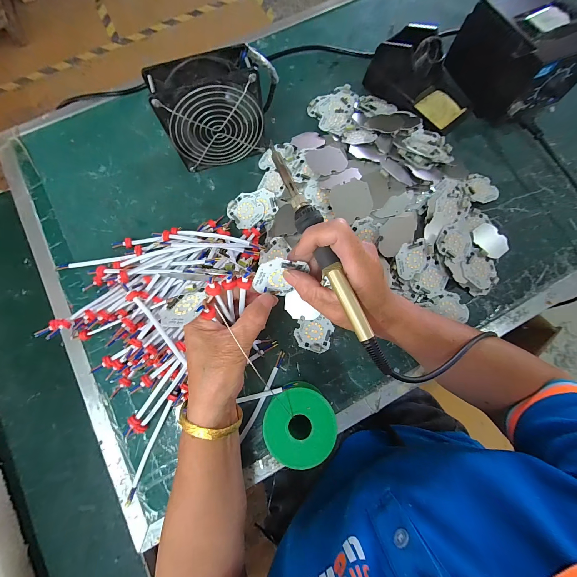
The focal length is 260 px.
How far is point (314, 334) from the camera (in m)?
0.324
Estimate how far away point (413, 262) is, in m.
0.320
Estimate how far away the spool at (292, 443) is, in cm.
27.4
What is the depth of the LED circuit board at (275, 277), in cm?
23.6
